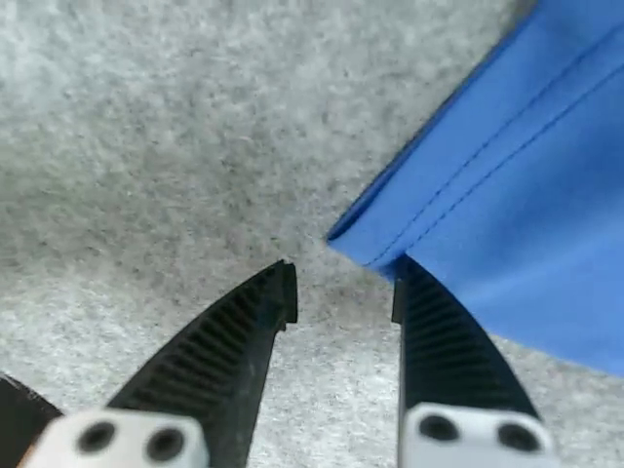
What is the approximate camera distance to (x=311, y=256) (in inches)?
5.18

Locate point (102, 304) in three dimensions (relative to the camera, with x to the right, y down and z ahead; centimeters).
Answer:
(-7.3, 2.7, 15.9)

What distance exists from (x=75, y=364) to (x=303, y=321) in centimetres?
10.4

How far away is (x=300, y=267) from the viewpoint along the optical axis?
0.443 ft

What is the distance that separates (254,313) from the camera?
0.365ft

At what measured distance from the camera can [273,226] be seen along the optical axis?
0.127 meters

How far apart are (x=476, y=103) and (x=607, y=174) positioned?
0.035m

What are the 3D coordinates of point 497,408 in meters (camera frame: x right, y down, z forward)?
(0.034, 0.032, 0.079)

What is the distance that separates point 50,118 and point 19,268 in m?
0.065

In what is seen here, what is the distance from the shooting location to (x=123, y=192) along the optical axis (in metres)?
0.126

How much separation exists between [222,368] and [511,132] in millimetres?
82

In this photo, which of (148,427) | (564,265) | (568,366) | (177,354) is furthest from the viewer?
(568,366)

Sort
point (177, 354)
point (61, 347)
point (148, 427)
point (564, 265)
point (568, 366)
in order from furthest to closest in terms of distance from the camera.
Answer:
point (61, 347) > point (568, 366) > point (564, 265) > point (177, 354) > point (148, 427)

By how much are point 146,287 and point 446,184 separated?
102mm

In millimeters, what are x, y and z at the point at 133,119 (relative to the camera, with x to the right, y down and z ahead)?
(-43, -27, 111)

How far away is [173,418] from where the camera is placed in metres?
0.077

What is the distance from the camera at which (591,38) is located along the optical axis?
0.086 meters

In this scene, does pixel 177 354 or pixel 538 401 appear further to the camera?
pixel 538 401

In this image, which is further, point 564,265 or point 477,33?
point 564,265

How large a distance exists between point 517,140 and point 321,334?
0.088 meters

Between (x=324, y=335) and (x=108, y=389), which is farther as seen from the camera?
(x=108, y=389)

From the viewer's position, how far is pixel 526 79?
93 mm

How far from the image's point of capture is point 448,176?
0.109m
